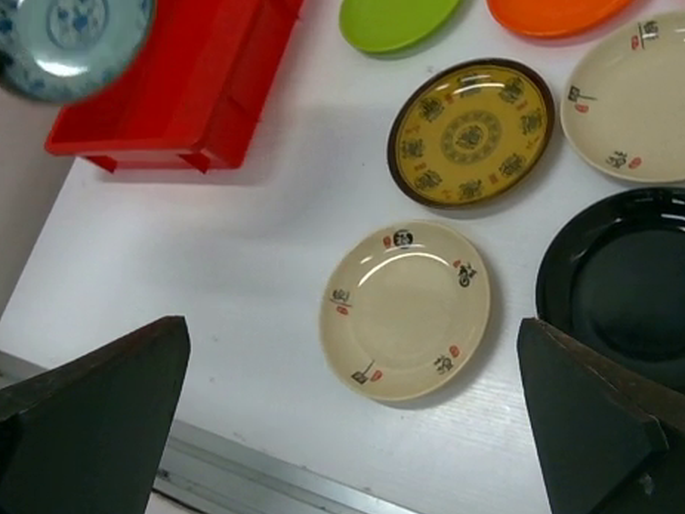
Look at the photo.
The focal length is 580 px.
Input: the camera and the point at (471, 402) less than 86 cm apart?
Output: Yes
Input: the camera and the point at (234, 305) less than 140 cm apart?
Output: Yes
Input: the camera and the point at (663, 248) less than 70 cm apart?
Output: Yes
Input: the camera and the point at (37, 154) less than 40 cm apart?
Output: No
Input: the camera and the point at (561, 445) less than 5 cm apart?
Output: No
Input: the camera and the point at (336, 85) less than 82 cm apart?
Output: Yes
